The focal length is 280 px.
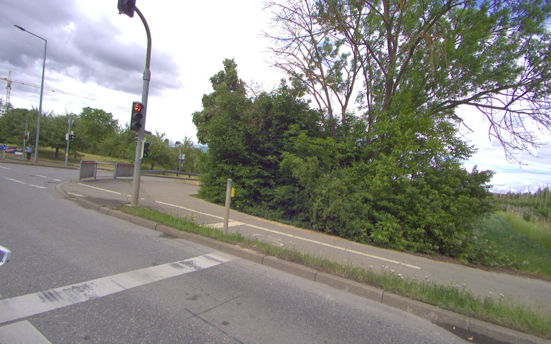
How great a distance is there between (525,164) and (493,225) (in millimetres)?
12738

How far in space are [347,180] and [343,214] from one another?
1259mm

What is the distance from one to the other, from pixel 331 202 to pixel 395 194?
2738 millimetres

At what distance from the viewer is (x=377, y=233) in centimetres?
918

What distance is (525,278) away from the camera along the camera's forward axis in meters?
7.67

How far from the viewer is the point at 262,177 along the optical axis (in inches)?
493

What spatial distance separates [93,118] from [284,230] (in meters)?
62.0

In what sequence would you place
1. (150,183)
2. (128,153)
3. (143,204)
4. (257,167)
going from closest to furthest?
(143,204) < (257,167) < (150,183) < (128,153)

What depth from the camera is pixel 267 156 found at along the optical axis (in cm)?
1225

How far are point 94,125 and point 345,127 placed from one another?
58.6m

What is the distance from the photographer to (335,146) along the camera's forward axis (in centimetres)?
1088

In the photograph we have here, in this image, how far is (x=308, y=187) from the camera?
1002cm

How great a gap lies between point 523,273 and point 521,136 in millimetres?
4800

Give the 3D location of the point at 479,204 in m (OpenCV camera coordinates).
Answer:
(6.79, 0.81, 9.48)

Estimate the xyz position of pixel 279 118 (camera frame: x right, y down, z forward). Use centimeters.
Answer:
(13, -255, 1223)

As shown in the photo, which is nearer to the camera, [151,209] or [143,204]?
[151,209]

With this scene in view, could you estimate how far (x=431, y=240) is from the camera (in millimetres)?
9054

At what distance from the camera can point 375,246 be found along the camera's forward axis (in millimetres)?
9030

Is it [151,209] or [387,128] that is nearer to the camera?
[151,209]

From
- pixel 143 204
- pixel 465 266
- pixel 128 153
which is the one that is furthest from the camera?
pixel 128 153

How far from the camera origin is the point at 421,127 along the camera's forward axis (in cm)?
983

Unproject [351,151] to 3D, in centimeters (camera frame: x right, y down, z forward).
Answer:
(282, -102, 1065)

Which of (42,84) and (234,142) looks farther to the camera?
(42,84)
